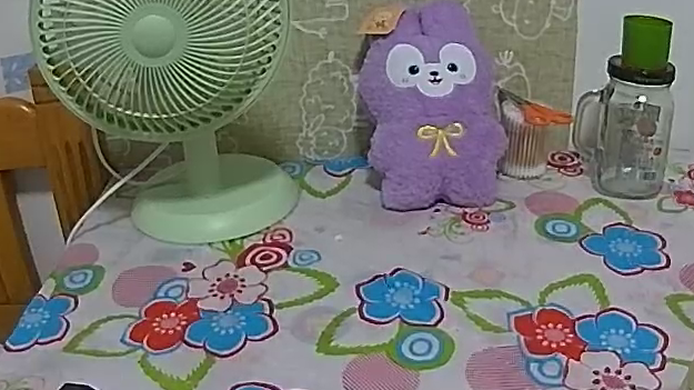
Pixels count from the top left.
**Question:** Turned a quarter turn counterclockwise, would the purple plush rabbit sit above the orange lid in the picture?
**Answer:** no

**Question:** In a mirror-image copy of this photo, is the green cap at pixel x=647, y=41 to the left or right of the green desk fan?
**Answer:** left

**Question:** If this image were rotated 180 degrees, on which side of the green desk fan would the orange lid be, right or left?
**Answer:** left

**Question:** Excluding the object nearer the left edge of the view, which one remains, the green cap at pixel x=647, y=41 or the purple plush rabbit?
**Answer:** the green cap

